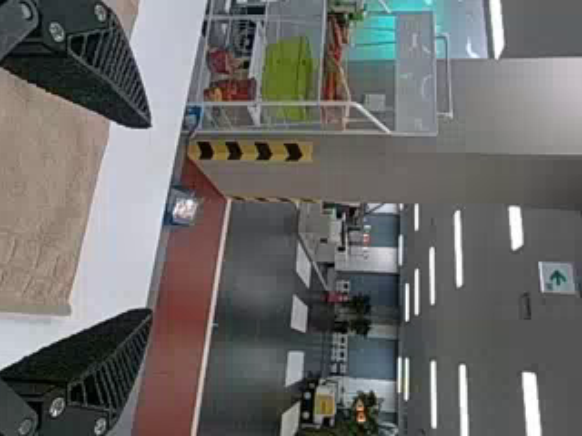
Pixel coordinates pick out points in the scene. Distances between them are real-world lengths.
The point at column 164, row 369 and the point at column 517, row 79 are 2.74 metres apart.
From the point at column 350, row 144 to the point at column 299, row 291 it is 5.25 metres.
The vector from the point at column 528, row 315 to the point at column 526, row 338 has a length of 0.24 metres.
The point at column 299, row 291 lies at roughly 7.26 metres from the camera.
The estimated depth of the point at column 164, row 369 from the camera is 2.38 metres.
Checking the point at column 526, row 338 against the point at column 517, row 79, the one with less depth is the point at column 517, row 79.
Measured from the camera, the point at column 528, row 315 is 3.62 metres away.
